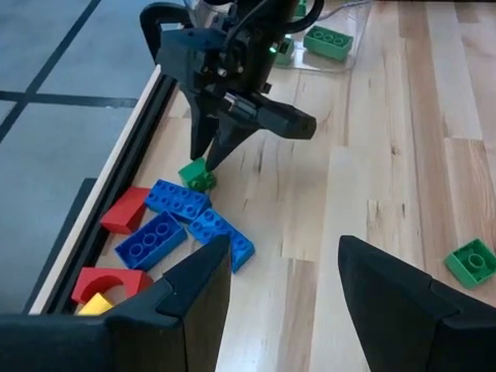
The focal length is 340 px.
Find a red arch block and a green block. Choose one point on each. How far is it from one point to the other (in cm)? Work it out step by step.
Red arch block: pixel (97, 279), depth ~ 30.7 cm
Green block: pixel (473, 264), depth ~ 30.0 cm
Offset in the image plane ~ 34.4 cm
Depth offset = 30.7 - 30.0 = 0.7 cm
Total distance = sqrt(offset in the image plane**2 + depth offset**2) = sqrt(34.4**2 + 0.7**2) = 34.4 cm
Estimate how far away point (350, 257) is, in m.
0.091
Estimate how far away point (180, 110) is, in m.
0.456
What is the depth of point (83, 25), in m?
2.128
